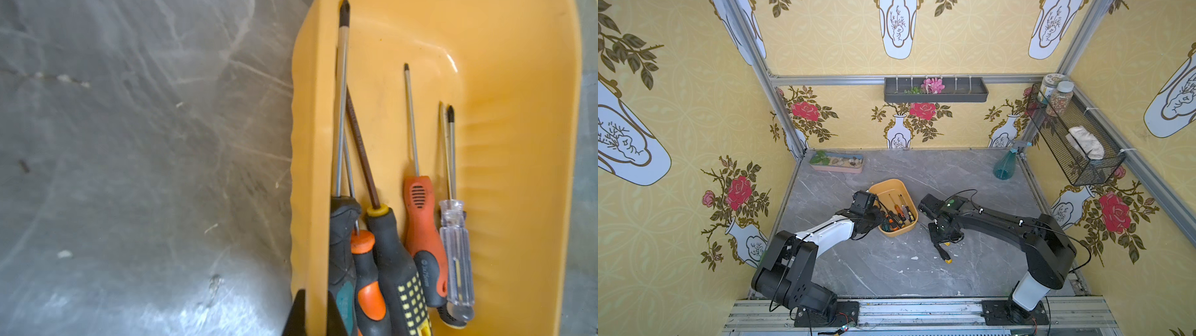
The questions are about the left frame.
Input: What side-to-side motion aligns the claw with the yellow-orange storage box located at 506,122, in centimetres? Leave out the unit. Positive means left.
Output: -13.5
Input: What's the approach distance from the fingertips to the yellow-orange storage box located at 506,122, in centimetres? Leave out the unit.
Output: 9.0
